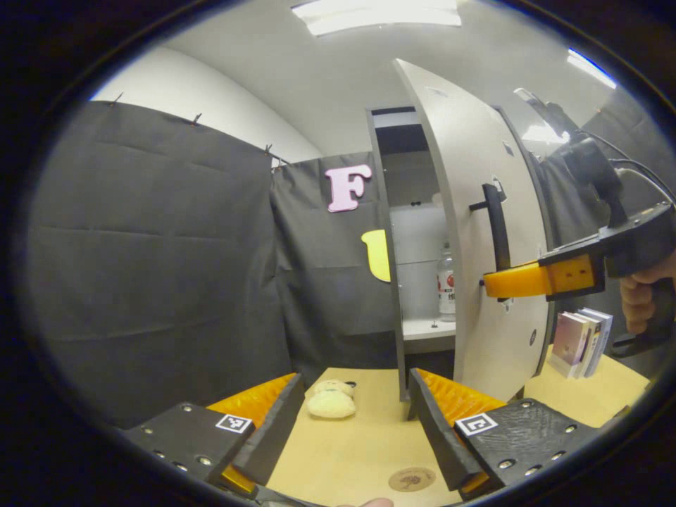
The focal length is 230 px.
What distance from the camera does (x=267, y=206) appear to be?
4.308ft

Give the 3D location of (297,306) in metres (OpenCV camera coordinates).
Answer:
(-0.226, 0.331, 1.195)

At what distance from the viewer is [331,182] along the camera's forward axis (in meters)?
1.366

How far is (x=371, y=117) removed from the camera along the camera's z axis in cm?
55.3

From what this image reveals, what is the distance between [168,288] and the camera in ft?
2.259

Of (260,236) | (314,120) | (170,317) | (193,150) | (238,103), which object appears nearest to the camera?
(170,317)

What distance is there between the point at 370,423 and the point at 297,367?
0.778m

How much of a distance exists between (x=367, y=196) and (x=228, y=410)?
1325mm

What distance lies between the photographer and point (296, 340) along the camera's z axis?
1.188 meters

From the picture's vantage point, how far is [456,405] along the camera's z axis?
0.266 feet

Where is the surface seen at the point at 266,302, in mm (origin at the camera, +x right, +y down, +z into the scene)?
(-381, 290, 1124)

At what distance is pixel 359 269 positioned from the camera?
3.757ft

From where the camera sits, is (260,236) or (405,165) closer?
(405,165)

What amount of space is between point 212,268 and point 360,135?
2.716 metres

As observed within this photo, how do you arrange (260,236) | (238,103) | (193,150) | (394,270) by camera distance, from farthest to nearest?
(238,103) → (260,236) → (193,150) → (394,270)

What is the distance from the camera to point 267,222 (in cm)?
128.1

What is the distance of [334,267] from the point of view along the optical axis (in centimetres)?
119.1

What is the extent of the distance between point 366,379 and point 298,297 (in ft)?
1.989

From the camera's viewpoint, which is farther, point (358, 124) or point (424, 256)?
point (358, 124)

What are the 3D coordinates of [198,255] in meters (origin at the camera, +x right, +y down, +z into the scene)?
(-0.602, 0.005, 0.841)

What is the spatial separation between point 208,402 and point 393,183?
4.337 feet

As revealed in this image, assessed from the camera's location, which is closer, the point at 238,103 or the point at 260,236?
the point at 260,236

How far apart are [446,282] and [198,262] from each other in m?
0.935
